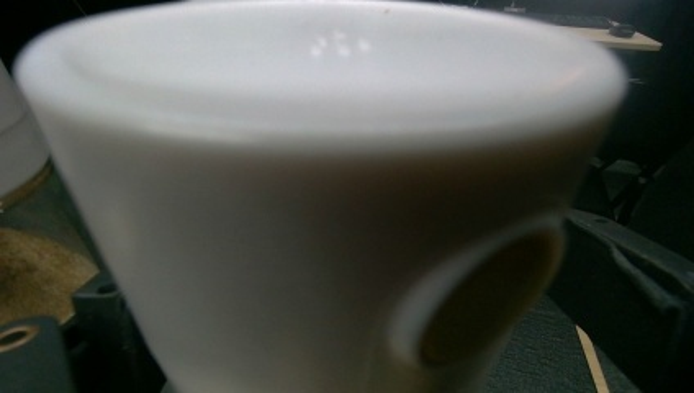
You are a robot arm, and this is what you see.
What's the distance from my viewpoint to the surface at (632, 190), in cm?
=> about 100.2 centimetres
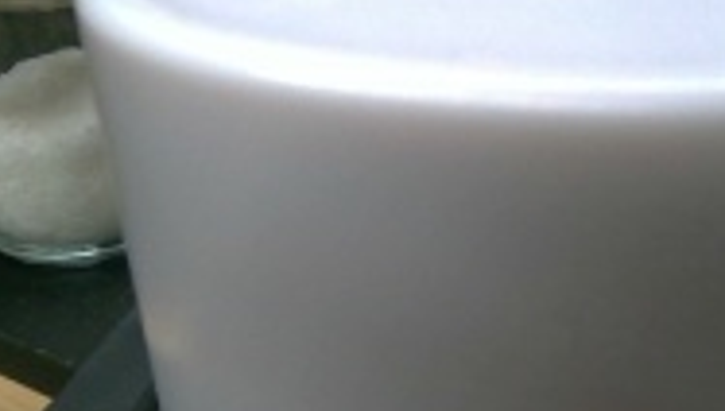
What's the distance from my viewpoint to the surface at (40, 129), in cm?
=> about 20.4 centimetres
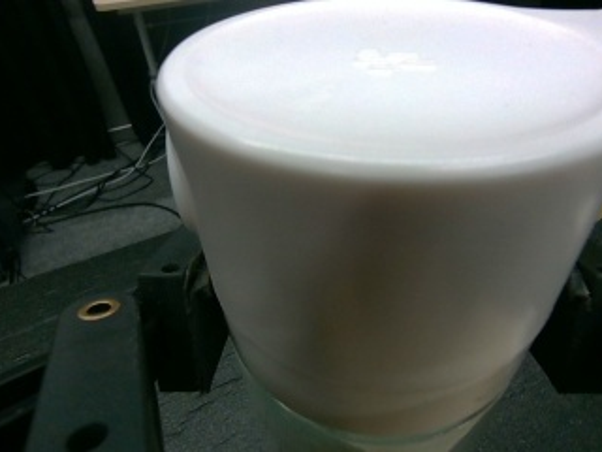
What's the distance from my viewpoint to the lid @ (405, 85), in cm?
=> about 6.2 centimetres
